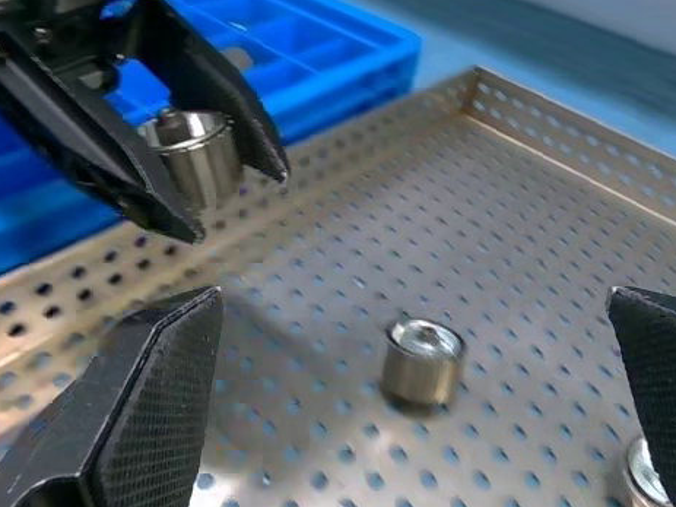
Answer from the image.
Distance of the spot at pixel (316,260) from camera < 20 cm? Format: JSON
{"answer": false}
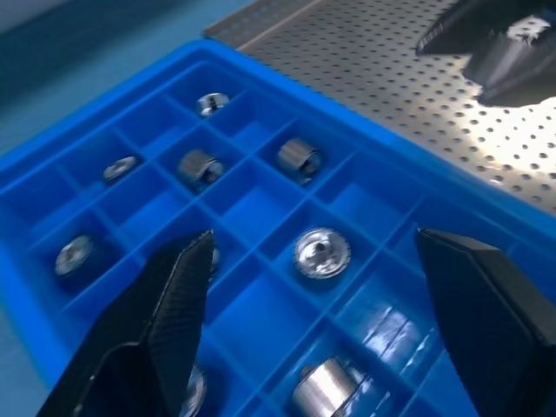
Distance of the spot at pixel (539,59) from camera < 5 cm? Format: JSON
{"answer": false}
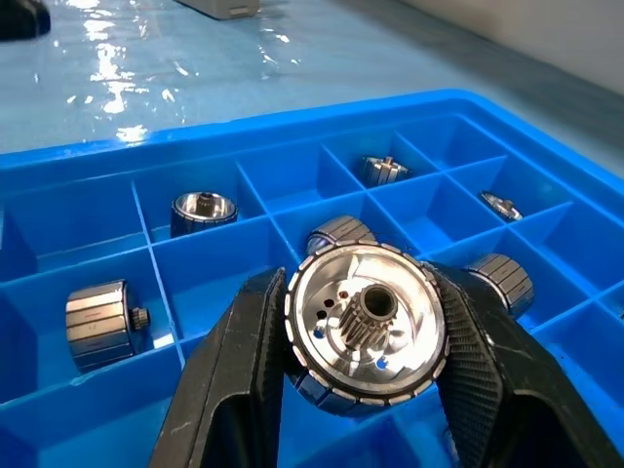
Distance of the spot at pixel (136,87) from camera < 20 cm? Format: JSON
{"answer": false}
